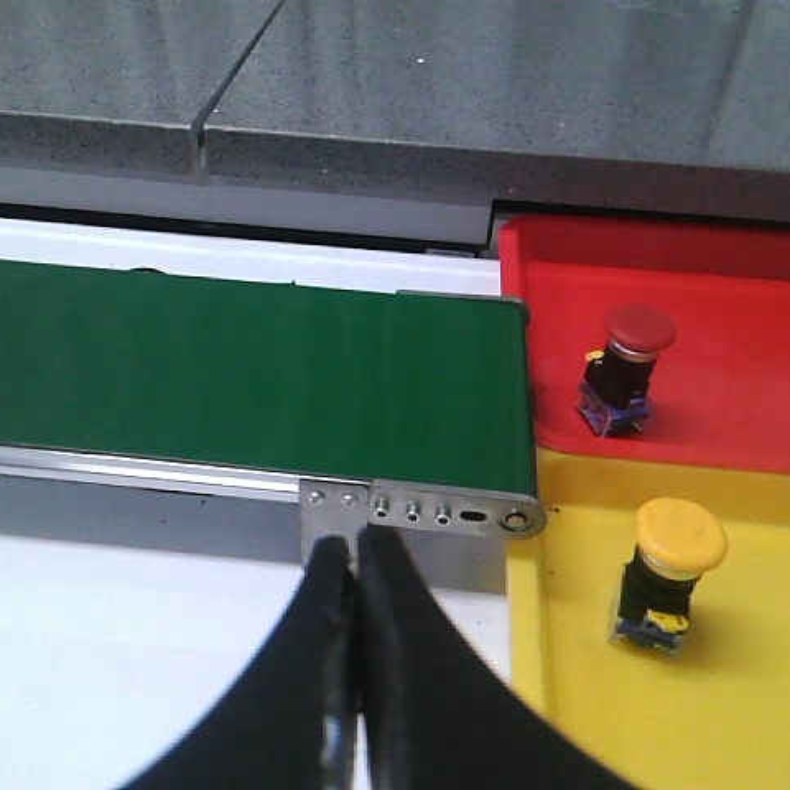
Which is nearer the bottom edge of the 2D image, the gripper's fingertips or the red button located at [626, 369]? the gripper's fingertips
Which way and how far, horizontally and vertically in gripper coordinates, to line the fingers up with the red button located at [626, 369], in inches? 5.9 to the right, 3.3 down
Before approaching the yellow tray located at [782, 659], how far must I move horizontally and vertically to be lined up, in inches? 7.8 to the right, 7.3 down
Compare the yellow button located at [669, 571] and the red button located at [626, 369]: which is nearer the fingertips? yellow button
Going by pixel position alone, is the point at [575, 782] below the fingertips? yes
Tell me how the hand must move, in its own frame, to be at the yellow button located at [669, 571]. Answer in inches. 5.1 to the right, 4.9 down, 7.6 forward
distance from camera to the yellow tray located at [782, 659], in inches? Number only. 15.0
